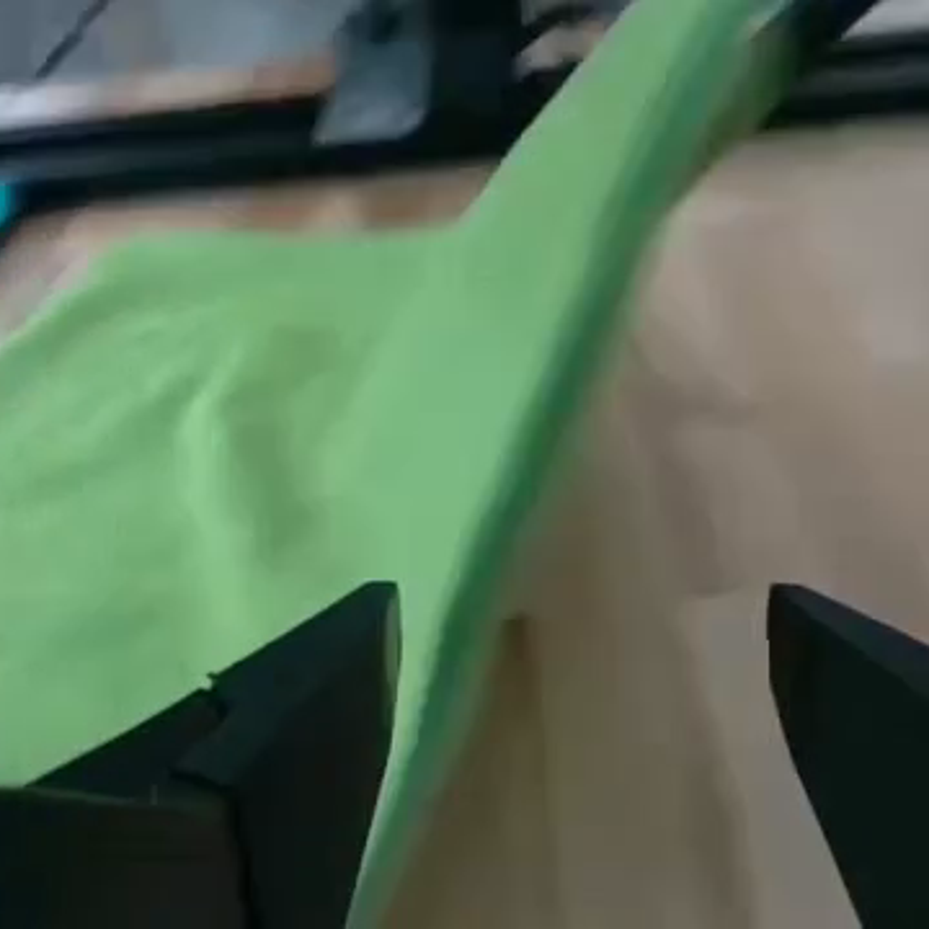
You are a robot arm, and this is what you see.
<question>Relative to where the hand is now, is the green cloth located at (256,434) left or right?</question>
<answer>left</answer>
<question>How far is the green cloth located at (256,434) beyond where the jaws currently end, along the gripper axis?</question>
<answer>approximately 18.2 cm</answer>
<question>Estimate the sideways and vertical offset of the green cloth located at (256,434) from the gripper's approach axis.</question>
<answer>left by 9.9 cm, then down by 3.2 cm</answer>
